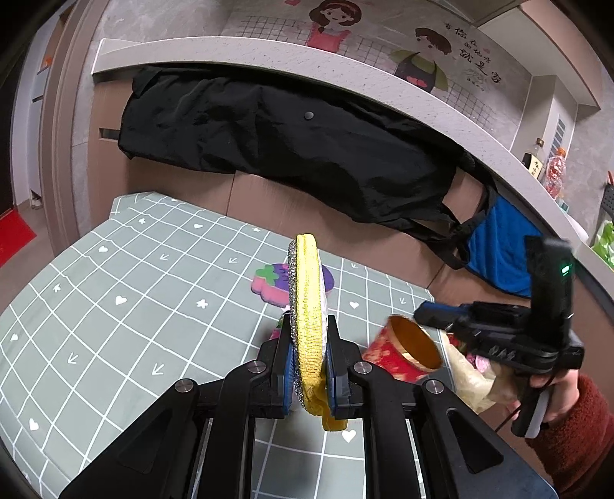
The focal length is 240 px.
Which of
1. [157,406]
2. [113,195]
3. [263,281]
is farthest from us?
[113,195]

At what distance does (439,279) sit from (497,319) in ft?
0.928

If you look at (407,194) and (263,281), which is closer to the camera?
(263,281)

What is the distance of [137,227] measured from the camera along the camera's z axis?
31.3 cm

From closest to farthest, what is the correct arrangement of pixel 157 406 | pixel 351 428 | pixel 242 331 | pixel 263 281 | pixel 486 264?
pixel 157 406 < pixel 351 428 < pixel 242 331 < pixel 263 281 < pixel 486 264

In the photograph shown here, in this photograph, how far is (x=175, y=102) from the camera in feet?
0.991

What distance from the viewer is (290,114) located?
1.024ft

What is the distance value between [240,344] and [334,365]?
7.01 inches

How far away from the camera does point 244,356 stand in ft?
0.721

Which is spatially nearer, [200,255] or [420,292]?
[200,255]

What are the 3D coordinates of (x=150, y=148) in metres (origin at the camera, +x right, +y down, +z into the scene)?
(-0.292, -0.202, 0.328)

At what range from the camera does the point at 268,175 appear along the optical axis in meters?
0.389

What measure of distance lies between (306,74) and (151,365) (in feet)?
1.356

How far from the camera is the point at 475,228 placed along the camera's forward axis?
0.365 meters

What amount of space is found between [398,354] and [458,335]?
0.057m

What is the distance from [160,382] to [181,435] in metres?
0.167

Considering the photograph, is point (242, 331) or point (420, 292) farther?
point (420, 292)

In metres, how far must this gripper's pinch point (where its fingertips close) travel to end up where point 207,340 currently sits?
0.146

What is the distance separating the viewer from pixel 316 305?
0.298ft

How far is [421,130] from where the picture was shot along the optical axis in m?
0.290

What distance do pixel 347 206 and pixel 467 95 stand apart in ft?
2.887

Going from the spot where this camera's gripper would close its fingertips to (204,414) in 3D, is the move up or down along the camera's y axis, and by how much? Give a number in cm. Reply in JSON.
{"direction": "down", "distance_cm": 1.8}

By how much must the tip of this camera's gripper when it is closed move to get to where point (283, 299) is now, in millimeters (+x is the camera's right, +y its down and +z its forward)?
(-31, 16, 157)

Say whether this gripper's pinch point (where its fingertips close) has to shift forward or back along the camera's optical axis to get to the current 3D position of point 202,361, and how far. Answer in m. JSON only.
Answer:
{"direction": "forward", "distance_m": 0.068}

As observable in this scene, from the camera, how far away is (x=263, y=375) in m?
0.074

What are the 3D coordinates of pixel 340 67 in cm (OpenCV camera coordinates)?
(4.7, -27.9, 26.0)

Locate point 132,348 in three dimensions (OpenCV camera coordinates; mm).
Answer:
(-174, 89, 173)
